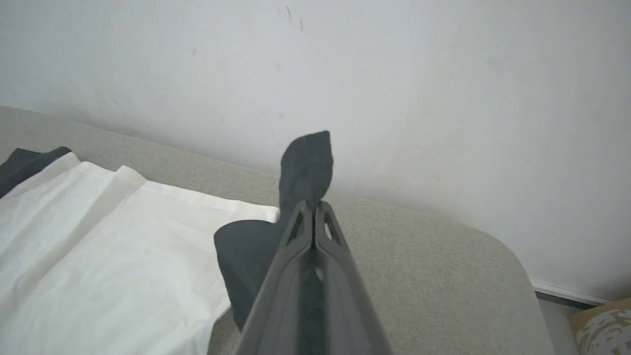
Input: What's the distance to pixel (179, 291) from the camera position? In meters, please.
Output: I'd say 0.248 m.
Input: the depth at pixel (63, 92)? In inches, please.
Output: It's roughly 21.7 in from the lens.
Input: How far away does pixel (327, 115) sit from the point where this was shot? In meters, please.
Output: I'd estimate 0.424 m.
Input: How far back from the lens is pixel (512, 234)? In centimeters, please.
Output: It's about 51.6 cm away.
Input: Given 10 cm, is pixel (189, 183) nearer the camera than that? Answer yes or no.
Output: No
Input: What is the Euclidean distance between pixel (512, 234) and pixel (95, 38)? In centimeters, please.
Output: My estimate is 91.5 cm.
